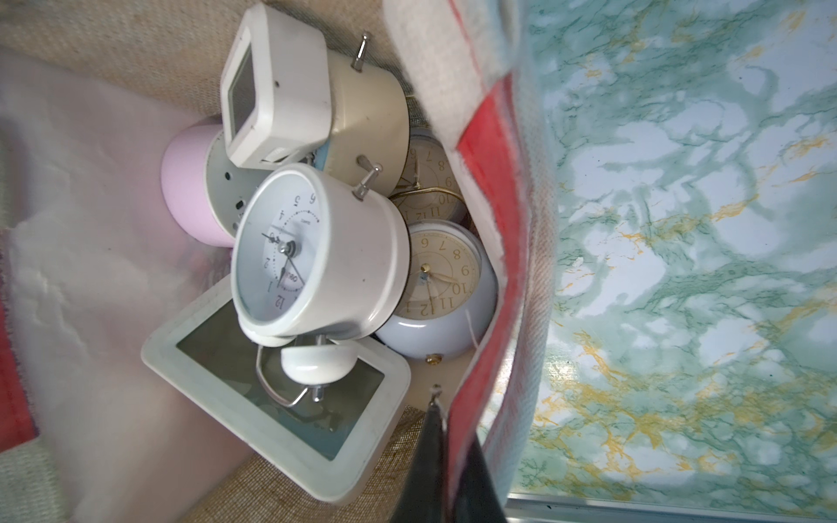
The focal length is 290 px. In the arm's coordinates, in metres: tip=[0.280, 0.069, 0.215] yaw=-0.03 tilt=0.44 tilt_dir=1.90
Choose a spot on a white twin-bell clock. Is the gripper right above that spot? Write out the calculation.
White twin-bell clock: pixel (317, 254)
Where the gripper would land: (452, 343)
Offset right in the image ≈ -0.052 m
Offset up in the image ≈ 0.050 m
Image right, in the arm's axes = (cos(yaw), sin(yaw)) = (cos(-0.03), sin(-0.03)) = (1.000, -0.030)
Image up, in the arm's axes = (-sin(yaw), cos(yaw)) = (0.030, 1.000)
Move = offset right · image right + offset up · image up = -0.052 · (1.000, -0.030) + 0.050 · (0.030, 1.000) = (-0.050, 0.052) m
Goal = tip + move = (0.280, 0.069) + (-0.050, 0.052) = (0.230, 0.121) m
Length of the move = √((-0.050)² + 0.052²) = 0.072 m
Lined up (within 0.02 m)? 0.072 ≥ 0.02, so no
